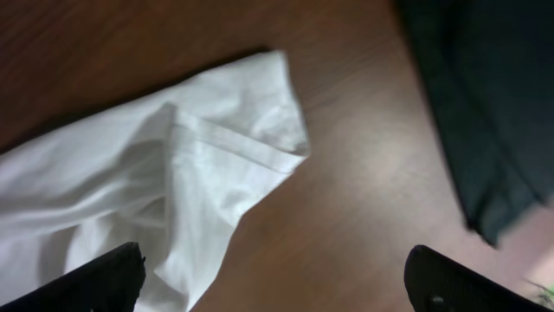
- To get to the dark garment @ (481, 40) in this view, which way must the white cloth @ (149, 174) slide, left or right?
= right
- Going by the picture alone, is the white cloth @ (149, 174) up or down from the dark garment @ (481, 40)? One word.
= down
